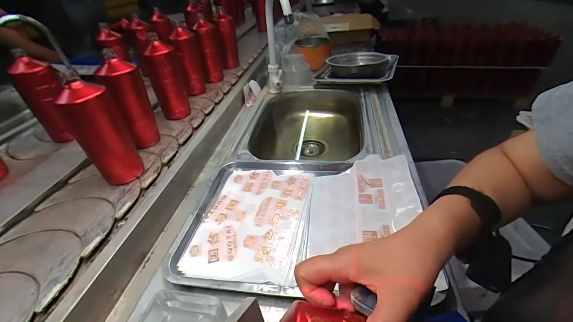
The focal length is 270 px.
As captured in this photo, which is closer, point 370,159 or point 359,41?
point 370,159

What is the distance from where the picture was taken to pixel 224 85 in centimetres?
95.6

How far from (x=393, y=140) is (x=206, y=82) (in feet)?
2.25

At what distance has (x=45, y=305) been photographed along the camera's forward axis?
13.83 inches

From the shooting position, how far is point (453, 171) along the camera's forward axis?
125.5 cm

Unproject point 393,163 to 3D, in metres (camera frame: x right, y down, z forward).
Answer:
(0.214, 0.005, 0.541)

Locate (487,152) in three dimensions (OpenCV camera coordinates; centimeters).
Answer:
(27.2, -1.1, 36.7)

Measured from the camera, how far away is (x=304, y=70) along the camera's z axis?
1018 millimetres

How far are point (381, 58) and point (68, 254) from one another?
107.5 centimetres

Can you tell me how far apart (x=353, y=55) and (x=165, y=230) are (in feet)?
3.10

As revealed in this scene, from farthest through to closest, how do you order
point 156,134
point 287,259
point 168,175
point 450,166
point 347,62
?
point 450,166, point 347,62, point 156,134, point 168,175, point 287,259

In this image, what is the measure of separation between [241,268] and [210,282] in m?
0.05

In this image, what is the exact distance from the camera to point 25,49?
1.43 meters

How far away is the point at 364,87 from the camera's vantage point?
926 mm

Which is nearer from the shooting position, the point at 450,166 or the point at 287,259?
the point at 287,259

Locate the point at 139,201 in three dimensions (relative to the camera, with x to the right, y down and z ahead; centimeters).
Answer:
(-27.6, 7.6, 50.8)

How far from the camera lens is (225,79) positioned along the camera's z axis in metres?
1.02

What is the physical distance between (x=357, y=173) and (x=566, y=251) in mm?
339

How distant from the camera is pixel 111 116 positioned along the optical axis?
51.3cm

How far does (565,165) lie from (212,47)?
3.222ft

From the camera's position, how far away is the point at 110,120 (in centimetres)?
50.7

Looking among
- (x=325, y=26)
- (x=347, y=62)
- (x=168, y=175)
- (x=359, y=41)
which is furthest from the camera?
(x=359, y=41)

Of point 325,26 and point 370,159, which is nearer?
point 370,159
